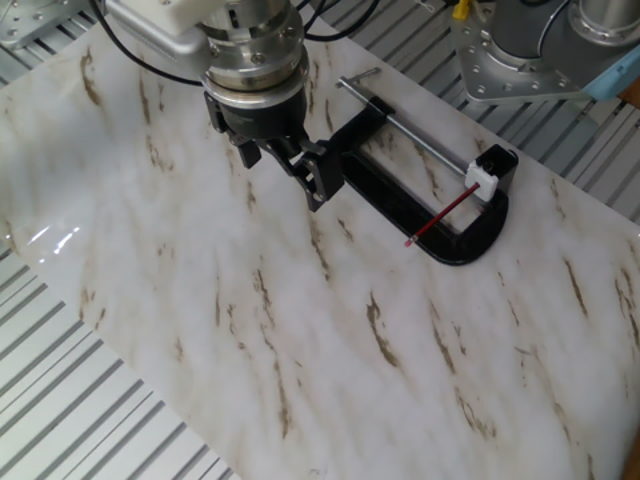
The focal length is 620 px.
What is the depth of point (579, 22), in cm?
84.1
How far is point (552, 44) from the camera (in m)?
0.91
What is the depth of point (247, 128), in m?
0.52
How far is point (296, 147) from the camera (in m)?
0.55
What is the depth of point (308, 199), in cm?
61.3
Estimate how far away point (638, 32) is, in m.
0.83
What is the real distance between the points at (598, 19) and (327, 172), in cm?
47.0
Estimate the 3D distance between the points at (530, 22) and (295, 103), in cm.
53.1
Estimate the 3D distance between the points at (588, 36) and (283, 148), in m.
0.49
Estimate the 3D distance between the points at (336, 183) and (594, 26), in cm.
46.1
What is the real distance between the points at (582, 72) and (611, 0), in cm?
12.8
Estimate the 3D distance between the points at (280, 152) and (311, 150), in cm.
3.8
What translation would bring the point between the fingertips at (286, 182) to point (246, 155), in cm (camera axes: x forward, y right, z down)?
-0.8, -4.0, -2.7
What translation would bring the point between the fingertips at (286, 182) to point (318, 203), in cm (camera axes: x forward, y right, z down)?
-3.5, 3.8, 2.5
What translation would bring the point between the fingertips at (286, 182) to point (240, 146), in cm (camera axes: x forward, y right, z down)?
-2.0, -4.3, -3.5
